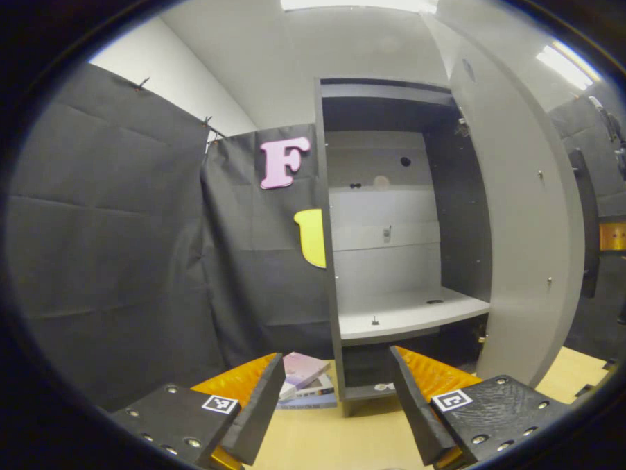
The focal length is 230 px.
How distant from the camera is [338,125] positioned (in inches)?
25.53

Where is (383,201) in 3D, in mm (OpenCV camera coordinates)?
(225, -123, 683)

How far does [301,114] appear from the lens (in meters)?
2.68

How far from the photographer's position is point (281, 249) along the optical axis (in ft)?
3.36

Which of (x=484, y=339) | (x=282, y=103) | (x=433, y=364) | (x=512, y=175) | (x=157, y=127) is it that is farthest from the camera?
(x=282, y=103)

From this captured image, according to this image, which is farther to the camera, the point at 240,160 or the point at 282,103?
the point at 282,103

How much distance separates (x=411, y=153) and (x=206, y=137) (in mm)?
1182

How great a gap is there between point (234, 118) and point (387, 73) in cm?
183.8

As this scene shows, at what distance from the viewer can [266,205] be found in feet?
3.55

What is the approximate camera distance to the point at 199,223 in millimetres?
1031

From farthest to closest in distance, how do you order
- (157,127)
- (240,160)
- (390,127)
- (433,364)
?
(240,160) > (157,127) > (390,127) > (433,364)

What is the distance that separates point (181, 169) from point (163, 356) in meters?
1.01

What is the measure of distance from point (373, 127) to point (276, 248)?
0.72 meters

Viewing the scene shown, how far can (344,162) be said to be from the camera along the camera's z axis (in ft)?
2.29

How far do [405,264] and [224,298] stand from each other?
2.753 ft

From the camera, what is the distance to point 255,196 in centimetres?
109.5

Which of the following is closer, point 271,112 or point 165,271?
point 165,271

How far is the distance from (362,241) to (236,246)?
63.0 cm

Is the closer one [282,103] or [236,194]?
[236,194]

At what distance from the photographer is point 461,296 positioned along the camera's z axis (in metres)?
0.50

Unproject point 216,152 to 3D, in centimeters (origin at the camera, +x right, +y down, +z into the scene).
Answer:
(-59.7, -56.9, 118.3)

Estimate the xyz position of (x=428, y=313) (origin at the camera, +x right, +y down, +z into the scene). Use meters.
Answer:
(0.264, 0.207, 0.432)

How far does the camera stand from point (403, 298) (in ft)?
1.95
